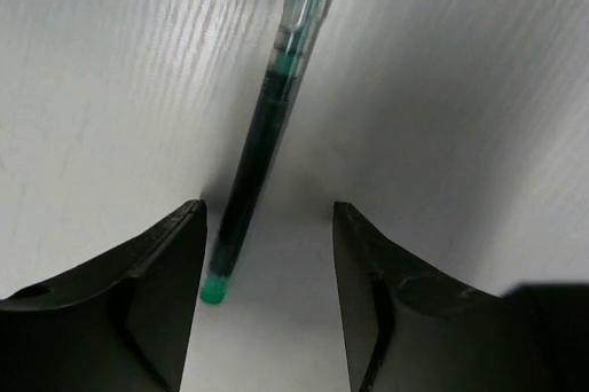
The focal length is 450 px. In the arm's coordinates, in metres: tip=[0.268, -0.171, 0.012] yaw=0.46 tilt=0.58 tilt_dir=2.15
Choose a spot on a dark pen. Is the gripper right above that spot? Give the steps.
Dark pen: at (270, 124)
Spot straight below the gripper: (268, 207)
Error right in the image ≈ 0.001 m
Error up in the image ≈ 0.030 m
Image right, in the arm's axes = (cos(yaw), sin(yaw)) = (cos(0.46), sin(0.46)) = (0.896, 0.444)
Image up, in the arm's axes = (-sin(yaw), cos(yaw)) = (-0.444, 0.896)
Move = error right · image right + error up · image up = 0.001 · (0.896, 0.444) + 0.030 · (-0.444, 0.896) = (-0.012, 0.027) m
New position = tip + move = (0.268, -0.171) + (-0.012, 0.027) = (0.256, -0.144) m
Length of the move = √((-0.012)² + 0.027²) = 0.030 m
Lined up (within 0.02 m)? 0.030 ≥ 0.02, so no
